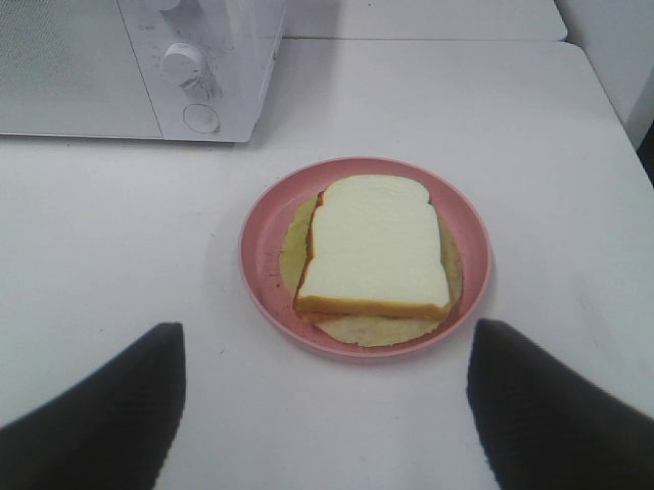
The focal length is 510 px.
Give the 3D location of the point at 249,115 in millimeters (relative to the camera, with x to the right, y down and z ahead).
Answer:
(-79, -113, 522)

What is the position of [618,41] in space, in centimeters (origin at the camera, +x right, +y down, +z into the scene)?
(33.4, -21.2, 59.1)

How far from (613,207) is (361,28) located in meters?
0.42

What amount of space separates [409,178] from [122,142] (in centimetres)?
32.1

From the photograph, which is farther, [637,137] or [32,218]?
[637,137]

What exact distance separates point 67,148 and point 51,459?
0.57 meters

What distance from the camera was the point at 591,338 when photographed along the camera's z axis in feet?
1.31

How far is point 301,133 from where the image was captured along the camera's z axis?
57.4cm

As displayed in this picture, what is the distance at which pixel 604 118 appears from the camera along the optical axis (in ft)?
1.91

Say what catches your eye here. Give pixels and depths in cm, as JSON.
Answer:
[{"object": "round pink plate", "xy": [264, 228], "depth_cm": 46.0}, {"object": "sandwich", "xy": [375, 248], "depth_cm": 39.6}]

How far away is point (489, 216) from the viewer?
484mm

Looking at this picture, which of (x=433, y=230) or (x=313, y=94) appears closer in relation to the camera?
(x=433, y=230)

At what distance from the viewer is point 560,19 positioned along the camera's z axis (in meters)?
0.73

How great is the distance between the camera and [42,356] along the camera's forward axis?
0.40 metres

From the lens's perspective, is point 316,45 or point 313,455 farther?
point 316,45

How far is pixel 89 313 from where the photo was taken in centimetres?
42.2

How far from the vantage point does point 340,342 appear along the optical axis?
38.6cm

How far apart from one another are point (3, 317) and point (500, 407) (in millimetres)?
439
